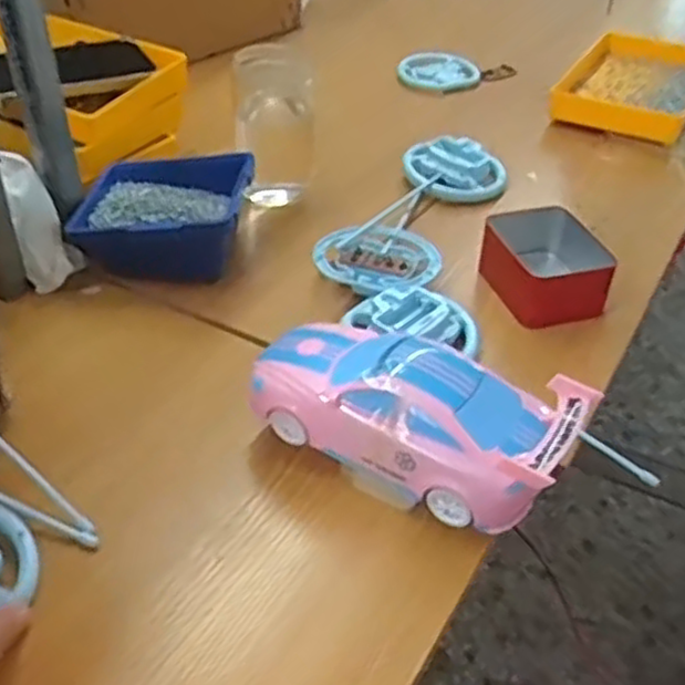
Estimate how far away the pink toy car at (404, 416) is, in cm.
48.9
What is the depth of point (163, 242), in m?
0.660
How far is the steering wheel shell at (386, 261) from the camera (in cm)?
67.4
